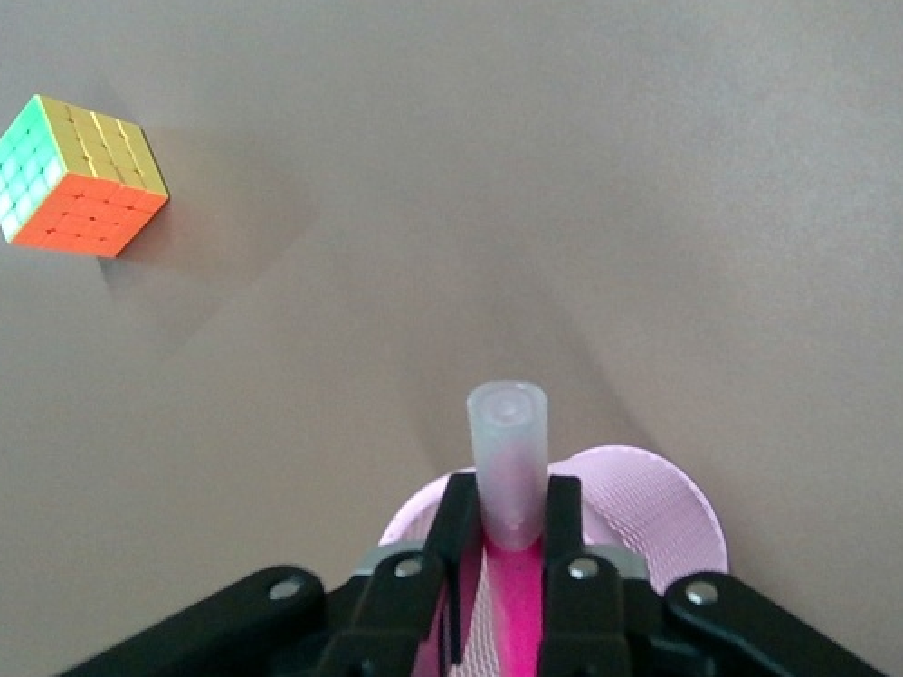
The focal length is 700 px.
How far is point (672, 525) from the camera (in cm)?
23.4
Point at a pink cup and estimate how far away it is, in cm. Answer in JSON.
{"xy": [650, 491], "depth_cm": 24.0}
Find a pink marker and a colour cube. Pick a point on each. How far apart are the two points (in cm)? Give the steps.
Pink marker: at (507, 473), depth ≈ 14.4 cm
Colour cube: at (75, 174), depth ≈ 36.0 cm
Gap in the image plane ≈ 25.7 cm
Depth gap = 36.0 - 14.4 = 21.6 cm
Straight-line distance = √(gap in the image plane² + depth gap²) = √(25.7² + 21.6²) = 33.6 cm
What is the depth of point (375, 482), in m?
0.325
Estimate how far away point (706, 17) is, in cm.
27.9
